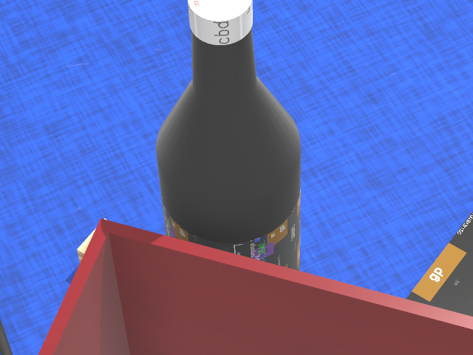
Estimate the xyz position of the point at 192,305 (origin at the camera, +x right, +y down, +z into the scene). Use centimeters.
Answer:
(-2.4, 6.9, 82.3)

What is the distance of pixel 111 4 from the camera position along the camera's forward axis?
110.9 centimetres

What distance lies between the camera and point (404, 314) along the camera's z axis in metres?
0.759

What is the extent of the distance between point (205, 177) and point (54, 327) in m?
0.106

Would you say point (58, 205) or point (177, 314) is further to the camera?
point (58, 205)

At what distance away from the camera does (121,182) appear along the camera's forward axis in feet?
3.335

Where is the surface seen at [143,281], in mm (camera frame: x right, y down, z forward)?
(-50, 56, 819)

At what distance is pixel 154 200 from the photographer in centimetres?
100.7

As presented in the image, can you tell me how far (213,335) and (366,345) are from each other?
0.093 metres

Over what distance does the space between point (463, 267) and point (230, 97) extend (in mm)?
269

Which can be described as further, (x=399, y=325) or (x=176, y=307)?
(x=176, y=307)

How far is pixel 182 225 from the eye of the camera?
810mm

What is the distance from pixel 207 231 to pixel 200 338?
3.08 inches

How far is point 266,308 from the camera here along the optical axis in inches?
31.47

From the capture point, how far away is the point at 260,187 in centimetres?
77.6

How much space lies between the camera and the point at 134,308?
0.847 meters

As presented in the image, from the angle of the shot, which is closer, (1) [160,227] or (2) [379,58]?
(1) [160,227]
